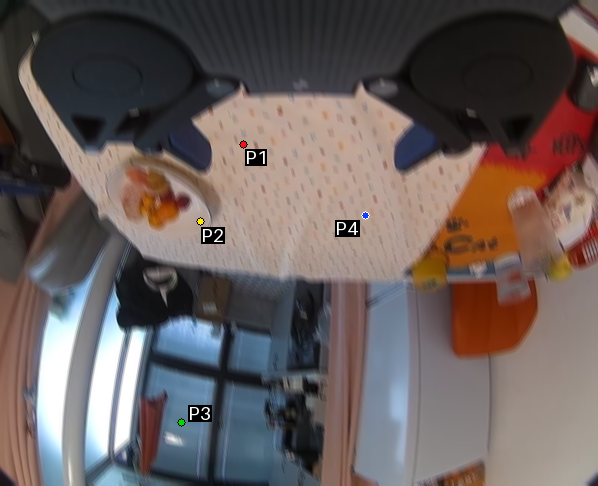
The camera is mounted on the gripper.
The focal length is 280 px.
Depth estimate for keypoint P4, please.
around 45cm

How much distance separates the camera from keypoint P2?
around 47cm

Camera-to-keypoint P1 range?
around 35cm

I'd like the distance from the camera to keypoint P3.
around 213cm

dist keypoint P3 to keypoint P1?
around 290cm

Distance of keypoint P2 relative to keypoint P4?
around 29cm

